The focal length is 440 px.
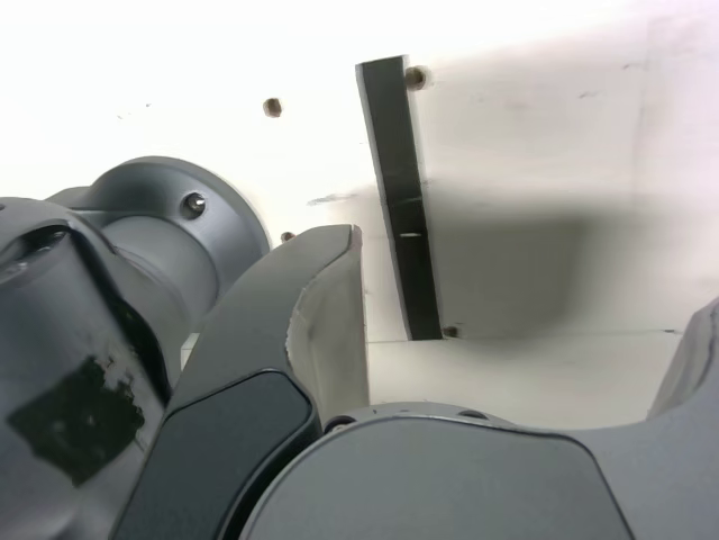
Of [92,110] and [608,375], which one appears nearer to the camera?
[92,110]

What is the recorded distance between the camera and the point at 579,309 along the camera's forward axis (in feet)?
0.748

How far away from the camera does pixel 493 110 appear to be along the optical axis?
0.600ft

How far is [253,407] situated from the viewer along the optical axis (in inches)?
2.68

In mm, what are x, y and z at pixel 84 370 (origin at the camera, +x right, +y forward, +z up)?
(-89, 143, -33)

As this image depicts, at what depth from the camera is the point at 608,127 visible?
7.05 inches

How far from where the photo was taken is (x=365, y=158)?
0.203 m

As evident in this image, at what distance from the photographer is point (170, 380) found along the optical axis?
18.2 cm

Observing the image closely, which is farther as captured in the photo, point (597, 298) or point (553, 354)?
point (553, 354)

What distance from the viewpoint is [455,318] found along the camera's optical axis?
0.243 metres

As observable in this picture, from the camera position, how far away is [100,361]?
14.9 cm

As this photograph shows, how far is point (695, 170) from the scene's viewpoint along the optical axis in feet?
0.599

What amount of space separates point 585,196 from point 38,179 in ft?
0.921

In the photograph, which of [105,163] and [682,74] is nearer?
[682,74]

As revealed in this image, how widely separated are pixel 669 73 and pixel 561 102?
38mm

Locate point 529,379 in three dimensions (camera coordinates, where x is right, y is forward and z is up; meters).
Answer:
(0.103, 0.258, -0.064)

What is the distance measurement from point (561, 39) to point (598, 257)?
0.101 m

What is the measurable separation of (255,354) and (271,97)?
0.495 ft

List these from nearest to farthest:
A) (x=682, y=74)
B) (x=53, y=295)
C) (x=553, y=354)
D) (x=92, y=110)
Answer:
(x=53, y=295)
(x=682, y=74)
(x=92, y=110)
(x=553, y=354)

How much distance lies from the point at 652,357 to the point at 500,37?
18.5 cm

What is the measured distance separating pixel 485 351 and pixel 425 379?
1.70 inches

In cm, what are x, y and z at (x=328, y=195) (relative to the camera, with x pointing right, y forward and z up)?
(-1.3, 21.6, 3.7)

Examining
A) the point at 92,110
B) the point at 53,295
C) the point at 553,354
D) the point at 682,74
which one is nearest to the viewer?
the point at 53,295
